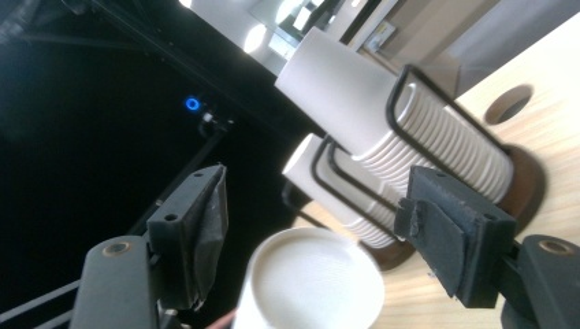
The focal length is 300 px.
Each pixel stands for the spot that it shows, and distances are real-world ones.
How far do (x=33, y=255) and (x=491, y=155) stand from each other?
1538 mm

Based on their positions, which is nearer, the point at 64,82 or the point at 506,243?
the point at 506,243

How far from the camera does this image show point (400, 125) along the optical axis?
0.193m

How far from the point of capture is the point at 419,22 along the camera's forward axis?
1.428 metres

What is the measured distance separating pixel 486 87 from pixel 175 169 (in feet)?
4.307

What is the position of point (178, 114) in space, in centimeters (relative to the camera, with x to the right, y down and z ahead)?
(-55.0, -25.4, 147.6)

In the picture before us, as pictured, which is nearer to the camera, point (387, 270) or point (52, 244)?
point (387, 270)

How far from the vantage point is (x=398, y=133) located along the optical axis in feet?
0.631

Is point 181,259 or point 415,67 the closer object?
point 181,259

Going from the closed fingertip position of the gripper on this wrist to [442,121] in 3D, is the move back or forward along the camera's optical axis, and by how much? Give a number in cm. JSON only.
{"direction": "forward", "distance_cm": 10.4}

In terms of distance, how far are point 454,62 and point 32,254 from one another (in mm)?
2428

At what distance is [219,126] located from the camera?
152.5 centimetres

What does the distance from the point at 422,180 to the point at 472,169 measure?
0.515 ft

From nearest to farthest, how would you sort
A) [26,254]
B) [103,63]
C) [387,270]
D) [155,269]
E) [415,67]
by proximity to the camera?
[155,269], [415,67], [387,270], [26,254], [103,63]

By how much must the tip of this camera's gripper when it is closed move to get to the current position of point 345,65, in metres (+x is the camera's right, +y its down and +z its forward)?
(0.031, -0.079, 0.097)

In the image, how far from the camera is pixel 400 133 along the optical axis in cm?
19.2

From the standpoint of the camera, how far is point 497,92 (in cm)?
32.8

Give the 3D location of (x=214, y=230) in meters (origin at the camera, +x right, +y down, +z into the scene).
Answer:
(-0.020, 0.017, 0.080)

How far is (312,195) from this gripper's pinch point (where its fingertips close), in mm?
203

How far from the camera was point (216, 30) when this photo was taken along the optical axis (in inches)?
61.77

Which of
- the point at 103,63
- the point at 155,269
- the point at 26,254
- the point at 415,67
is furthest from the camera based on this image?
the point at 103,63

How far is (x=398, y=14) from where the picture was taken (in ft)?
4.713

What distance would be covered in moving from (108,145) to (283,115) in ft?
2.748

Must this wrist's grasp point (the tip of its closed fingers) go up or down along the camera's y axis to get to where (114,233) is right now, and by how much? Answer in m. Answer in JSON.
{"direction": "down", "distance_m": 0.283}

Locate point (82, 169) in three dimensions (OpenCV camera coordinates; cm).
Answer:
(-89.5, 1.6, 128.0)

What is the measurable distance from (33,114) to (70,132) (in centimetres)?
15.6

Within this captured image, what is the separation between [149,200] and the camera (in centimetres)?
133.7
